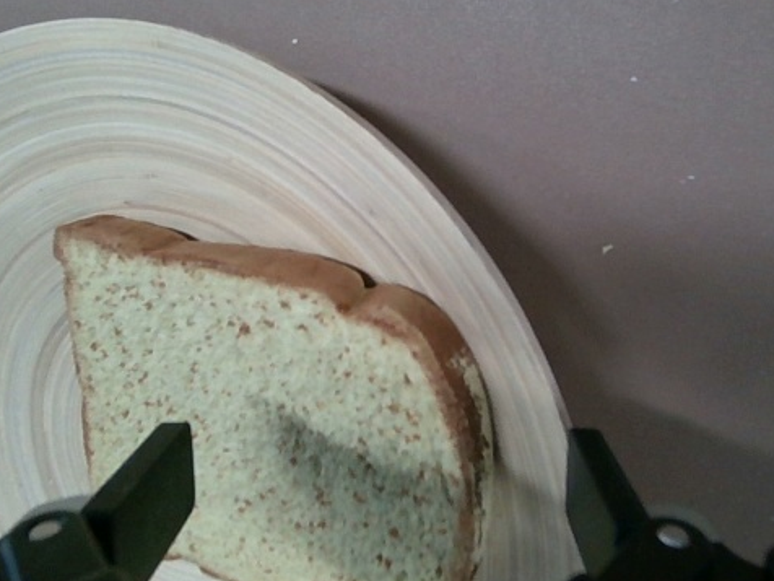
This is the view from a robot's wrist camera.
When the bread at pixel (329, 391) and the plate at pixel (54, 122) are compared by distance to the fingertips, the closer is the bread.
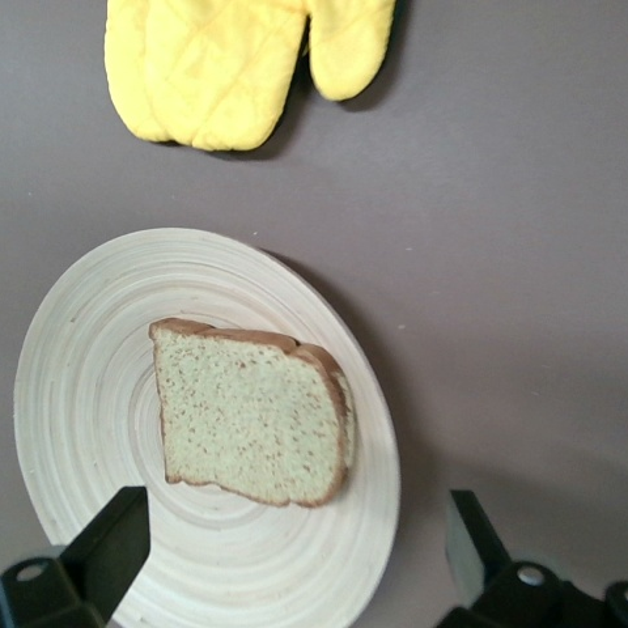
When the plate at pixel (234, 561) and the bread at pixel (258, 418) are compared by distance to the fingertips, the closer is the bread.
